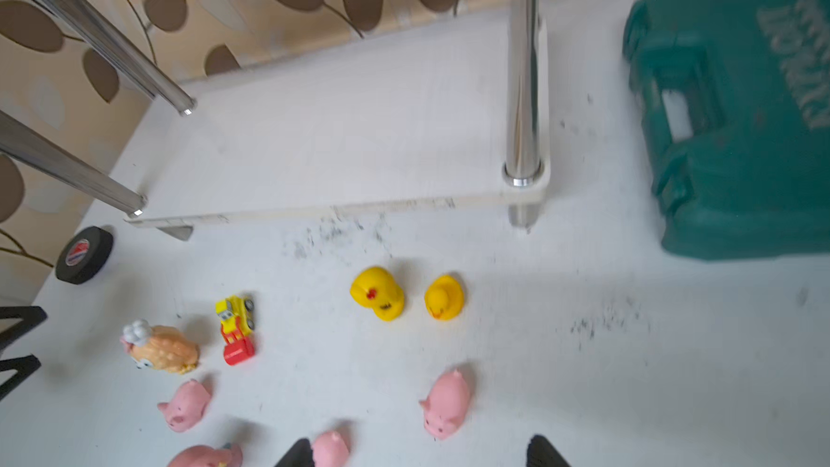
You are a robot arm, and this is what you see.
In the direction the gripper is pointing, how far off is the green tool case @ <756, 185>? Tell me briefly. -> About 15.2 cm along the axis.
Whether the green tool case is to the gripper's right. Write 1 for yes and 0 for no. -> 1
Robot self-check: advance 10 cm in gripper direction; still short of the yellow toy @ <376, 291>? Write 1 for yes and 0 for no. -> 1
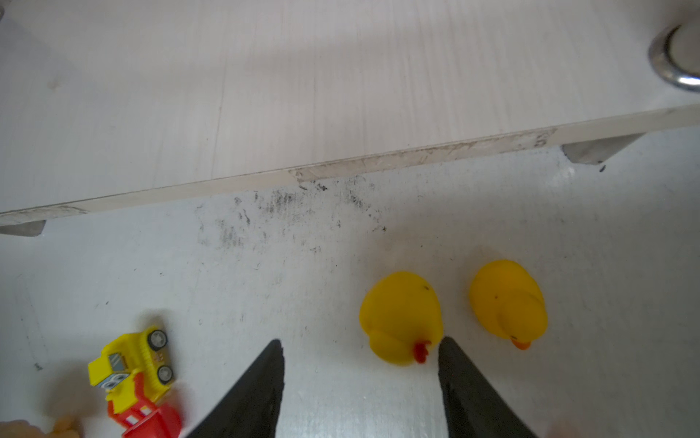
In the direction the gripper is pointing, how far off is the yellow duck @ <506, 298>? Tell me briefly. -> About 3.3 cm along the axis.
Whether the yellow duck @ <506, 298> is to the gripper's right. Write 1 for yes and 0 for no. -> 1
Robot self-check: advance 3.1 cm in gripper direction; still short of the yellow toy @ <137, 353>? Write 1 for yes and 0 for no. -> 1
